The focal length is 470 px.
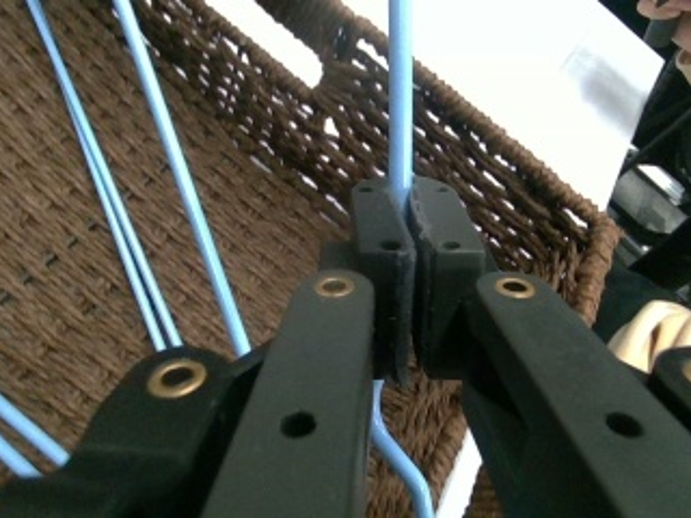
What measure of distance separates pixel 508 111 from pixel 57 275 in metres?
0.368

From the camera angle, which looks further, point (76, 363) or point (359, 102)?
point (359, 102)

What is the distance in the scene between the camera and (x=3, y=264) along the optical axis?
209mm

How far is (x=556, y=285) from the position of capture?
208mm

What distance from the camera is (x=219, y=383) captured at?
0.064m

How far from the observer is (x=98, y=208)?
23.6 cm

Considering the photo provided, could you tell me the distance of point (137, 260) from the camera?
0.232 meters

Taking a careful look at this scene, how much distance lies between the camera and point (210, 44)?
0.246 metres

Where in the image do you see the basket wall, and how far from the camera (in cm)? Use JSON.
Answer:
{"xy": [512, 184], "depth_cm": 21.4}

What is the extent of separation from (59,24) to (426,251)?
282 mm

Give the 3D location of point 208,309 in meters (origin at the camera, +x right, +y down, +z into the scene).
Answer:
(-0.068, 0.025, 0.236)

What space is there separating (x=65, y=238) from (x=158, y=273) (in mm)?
44

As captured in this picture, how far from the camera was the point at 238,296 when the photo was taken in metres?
0.245

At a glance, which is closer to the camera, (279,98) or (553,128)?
(279,98)

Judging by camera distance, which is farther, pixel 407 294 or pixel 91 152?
pixel 91 152

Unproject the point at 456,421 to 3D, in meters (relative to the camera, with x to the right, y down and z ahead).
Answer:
(0.047, 0.069, 0.197)

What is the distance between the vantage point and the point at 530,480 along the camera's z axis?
0.205 feet

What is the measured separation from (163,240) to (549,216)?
0.190 m
